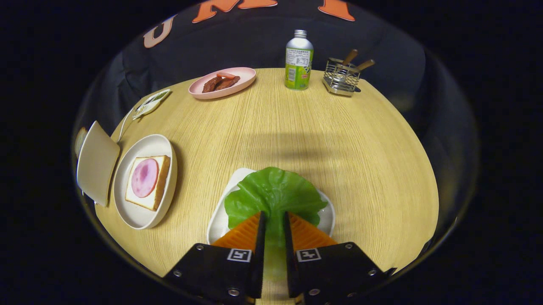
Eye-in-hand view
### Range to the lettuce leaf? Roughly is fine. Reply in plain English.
The lettuce leaf has a depth from the camera of 15 cm.

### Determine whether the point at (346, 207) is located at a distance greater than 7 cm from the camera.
Yes.

